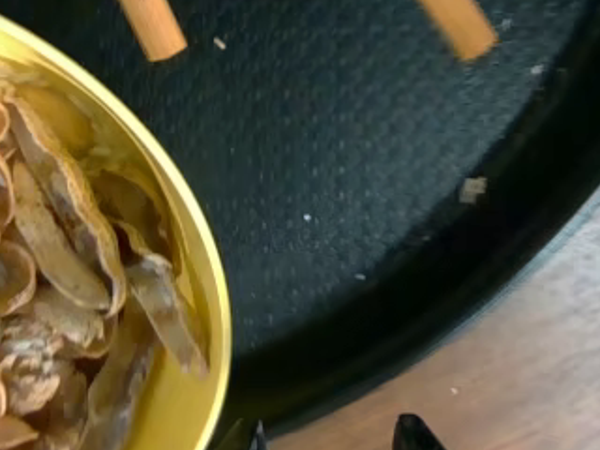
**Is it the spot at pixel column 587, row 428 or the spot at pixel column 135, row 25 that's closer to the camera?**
the spot at pixel column 135, row 25

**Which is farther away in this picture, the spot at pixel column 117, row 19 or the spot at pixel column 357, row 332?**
the spot at pixel column 357, row 332

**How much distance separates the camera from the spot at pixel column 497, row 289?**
15.5 centimetres

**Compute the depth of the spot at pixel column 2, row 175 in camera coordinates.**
11.8 centimetres

